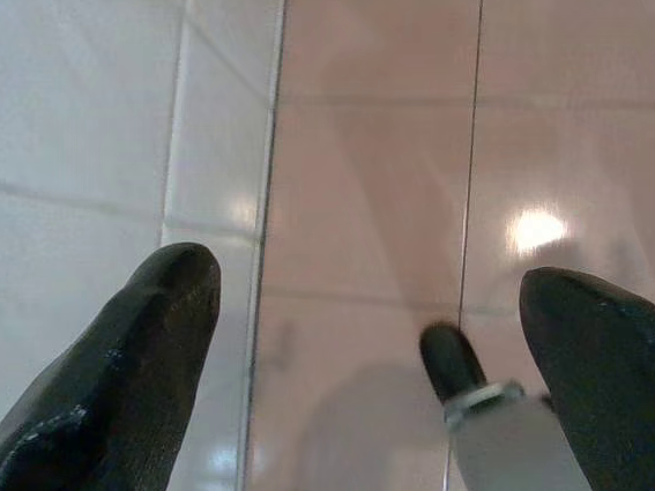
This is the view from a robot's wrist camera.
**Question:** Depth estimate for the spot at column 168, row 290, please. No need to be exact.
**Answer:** 0.08 m.

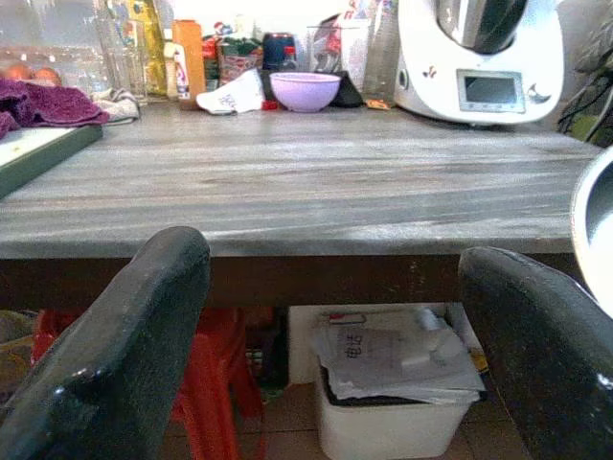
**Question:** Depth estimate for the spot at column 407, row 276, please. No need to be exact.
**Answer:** 0.32 m.

